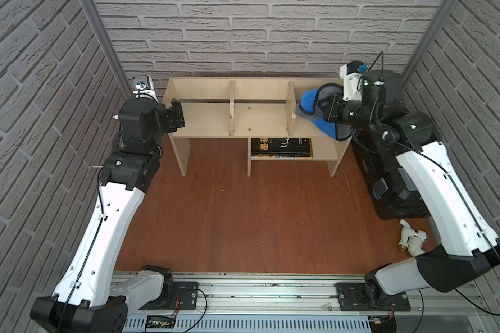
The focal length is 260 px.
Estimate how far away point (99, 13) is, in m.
0.907
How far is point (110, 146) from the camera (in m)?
0.497
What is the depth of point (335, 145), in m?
0.957
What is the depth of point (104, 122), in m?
1.001
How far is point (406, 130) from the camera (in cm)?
44.7
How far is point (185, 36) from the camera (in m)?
0.979
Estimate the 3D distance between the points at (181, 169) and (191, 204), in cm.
13.2
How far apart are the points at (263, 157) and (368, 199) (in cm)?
42.1
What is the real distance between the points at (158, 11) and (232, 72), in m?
0.357
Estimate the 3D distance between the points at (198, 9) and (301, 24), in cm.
36.8
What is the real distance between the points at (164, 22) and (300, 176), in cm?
76.5
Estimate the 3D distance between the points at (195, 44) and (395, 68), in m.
0.819
